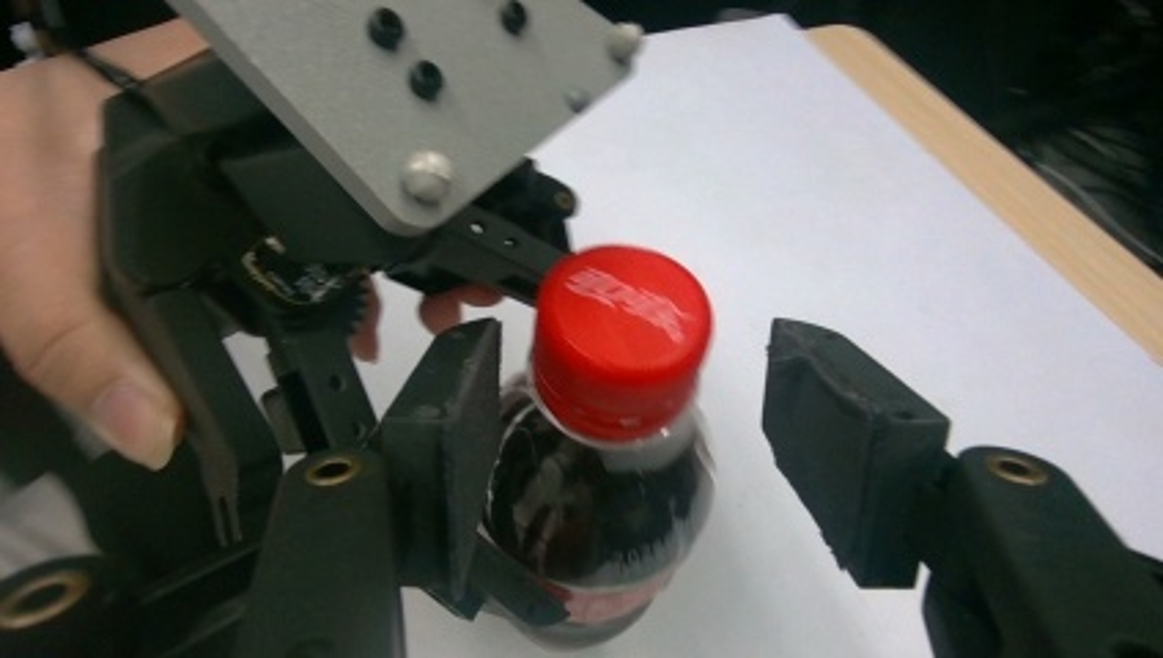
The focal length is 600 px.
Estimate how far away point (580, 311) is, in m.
0.085
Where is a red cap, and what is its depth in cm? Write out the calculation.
Location: (621, 335)
Endpoints: (600, 441), (638, 247)
Apparent size = √((638 - 600)² + (441 - 247)²) = 198 px
Actual size ≈ 3.0 cm
Distance = focal length × actual size / apparent size = 600 × 3.0 / 198 = 9.1 cm
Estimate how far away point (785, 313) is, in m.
0.344
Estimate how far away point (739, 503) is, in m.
0.278
